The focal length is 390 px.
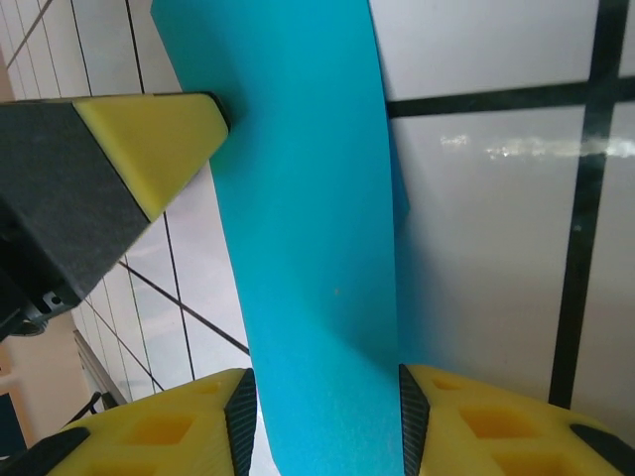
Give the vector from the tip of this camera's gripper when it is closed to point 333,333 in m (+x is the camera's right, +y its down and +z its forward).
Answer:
(0.003, -0.006, 0.031)

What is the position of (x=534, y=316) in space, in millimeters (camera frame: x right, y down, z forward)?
(44, 15, 79)

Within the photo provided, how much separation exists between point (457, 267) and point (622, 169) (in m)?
0.04

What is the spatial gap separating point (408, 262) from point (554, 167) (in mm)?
40

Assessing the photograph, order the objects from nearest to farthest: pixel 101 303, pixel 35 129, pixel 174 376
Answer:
pixel 35 129
pixel 174 376
pixel 101 303

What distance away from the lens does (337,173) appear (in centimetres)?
10.7

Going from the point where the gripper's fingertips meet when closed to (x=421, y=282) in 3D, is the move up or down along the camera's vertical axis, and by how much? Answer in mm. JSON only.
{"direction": "up", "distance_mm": 24}

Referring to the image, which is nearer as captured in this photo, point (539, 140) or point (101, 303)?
point (539, 140)

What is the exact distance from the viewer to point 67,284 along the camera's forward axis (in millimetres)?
104

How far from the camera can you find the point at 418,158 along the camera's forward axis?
0.09 meters

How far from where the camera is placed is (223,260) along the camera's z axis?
17.8cm

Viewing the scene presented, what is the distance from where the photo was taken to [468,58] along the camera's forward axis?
76 millimetres

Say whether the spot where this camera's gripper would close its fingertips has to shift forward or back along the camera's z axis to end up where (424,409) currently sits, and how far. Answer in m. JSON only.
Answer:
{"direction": "back", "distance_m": 0.020}

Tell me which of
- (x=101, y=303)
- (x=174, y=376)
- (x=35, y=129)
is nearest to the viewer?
(x=35, y=129)

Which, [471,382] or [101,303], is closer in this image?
[471,382]

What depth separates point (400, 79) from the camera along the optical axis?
89mm

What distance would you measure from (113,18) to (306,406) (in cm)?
21.7

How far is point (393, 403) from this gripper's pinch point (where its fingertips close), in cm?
2.9

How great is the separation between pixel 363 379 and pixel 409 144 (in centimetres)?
7.0

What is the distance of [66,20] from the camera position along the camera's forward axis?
0.891 ft

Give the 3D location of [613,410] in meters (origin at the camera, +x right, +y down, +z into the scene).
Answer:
(0.055, 0.031, 0.072)

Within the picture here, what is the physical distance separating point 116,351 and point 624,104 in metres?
0.48

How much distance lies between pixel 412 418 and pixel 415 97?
7.0cm

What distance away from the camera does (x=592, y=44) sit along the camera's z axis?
0.06 m

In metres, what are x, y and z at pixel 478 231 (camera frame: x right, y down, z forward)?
(0.034, -0.002, 0.083)

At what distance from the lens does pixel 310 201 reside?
11.9cm

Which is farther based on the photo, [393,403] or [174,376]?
[174,376]
